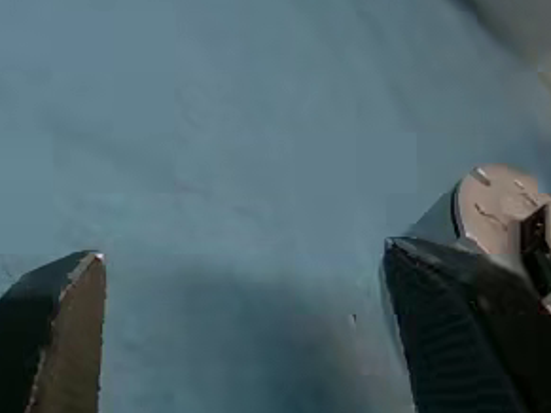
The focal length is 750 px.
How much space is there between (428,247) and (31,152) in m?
0.10

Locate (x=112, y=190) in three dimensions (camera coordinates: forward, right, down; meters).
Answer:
(0.187, -0.041, -0.004)

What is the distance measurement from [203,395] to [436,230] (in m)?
0.07

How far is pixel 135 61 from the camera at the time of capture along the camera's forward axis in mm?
226

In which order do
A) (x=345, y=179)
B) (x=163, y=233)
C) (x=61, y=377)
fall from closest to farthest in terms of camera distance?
(x=61, y=377) → (x=163, y=233) → (x=345, y=179)

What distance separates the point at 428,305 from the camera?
96 millimetres

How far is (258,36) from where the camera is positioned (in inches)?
12.03

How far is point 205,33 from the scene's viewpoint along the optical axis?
0.891ft

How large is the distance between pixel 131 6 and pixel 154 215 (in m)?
0.09

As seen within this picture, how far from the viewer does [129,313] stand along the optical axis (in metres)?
0.17

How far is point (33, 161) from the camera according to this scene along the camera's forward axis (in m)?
0.17

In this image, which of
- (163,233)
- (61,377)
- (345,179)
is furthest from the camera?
(345,179)

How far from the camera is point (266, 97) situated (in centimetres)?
28.2

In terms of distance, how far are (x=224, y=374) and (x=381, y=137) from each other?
19.1 cm

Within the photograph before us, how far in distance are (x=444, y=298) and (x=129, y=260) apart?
0.10m

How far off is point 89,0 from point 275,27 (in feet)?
0.38

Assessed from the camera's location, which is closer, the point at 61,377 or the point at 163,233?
the point at 61,377

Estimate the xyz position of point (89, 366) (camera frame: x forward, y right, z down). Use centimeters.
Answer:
(9.9, -2.5, 2.2)

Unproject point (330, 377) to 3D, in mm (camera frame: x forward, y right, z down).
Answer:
(214, 15, 48)

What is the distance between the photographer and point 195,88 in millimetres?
246

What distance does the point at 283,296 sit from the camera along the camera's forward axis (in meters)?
0.22
